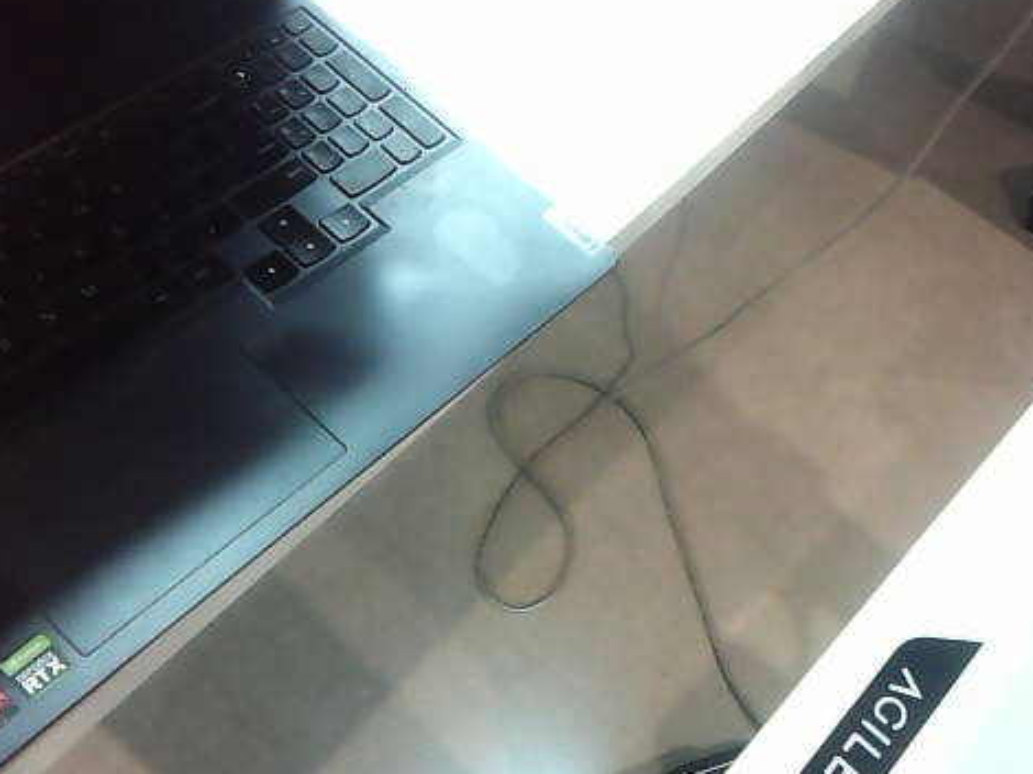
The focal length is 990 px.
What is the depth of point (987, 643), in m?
0.433
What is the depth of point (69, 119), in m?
0.447
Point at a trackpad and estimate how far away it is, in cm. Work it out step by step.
Pixel: (159, 473)
Edges: (19, 582), (272, 381)
Size in pixels = sqrt((272 - 19)^2 + (582 - 381)^2) = 323 px
Actual size ≈ 11.7 cm
Distance = focal length * actual size / size in pixels = 990 * 11.7 / 323 = 35.9 cm
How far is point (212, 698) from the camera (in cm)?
108.2
